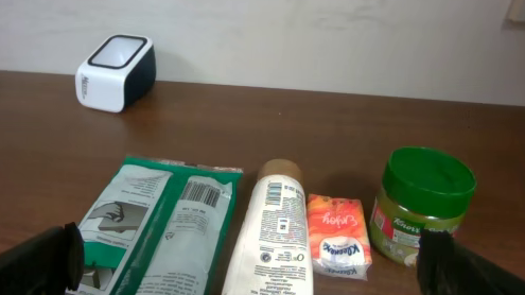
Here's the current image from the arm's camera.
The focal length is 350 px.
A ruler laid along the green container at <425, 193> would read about 9.9 centimeters.
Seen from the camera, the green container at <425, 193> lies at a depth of 25.7 centimeters.
